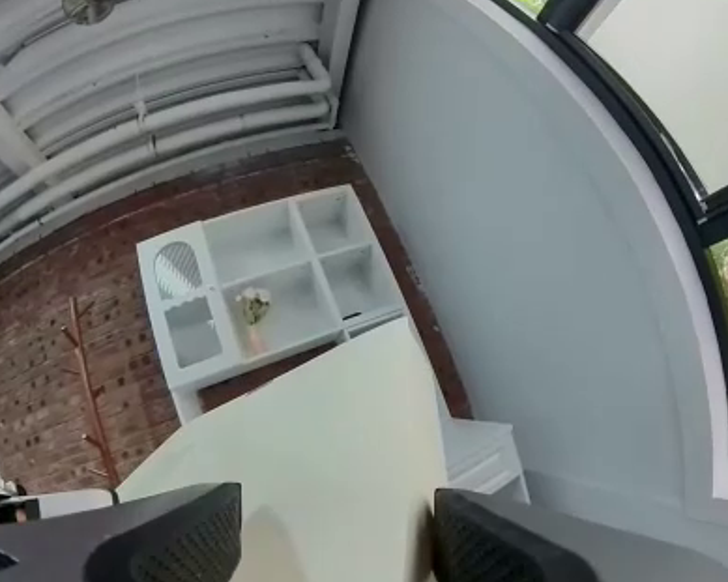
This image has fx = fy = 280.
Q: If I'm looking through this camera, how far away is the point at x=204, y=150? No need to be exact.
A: That's 1.46 meters.
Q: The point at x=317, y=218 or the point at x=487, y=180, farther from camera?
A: the point at x=317, y=218
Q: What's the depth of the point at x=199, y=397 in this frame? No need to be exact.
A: 1.14 meters, roughly.
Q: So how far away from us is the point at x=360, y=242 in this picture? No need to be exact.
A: That's 1.39 meters.
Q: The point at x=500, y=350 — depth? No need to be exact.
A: Maybe 1.19 meters.
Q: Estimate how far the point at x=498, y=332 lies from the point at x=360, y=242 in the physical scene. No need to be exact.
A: Roughly 0.76 meters.
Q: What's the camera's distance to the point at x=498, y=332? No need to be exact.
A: Roughly 1.18 meters from the viewpoint.
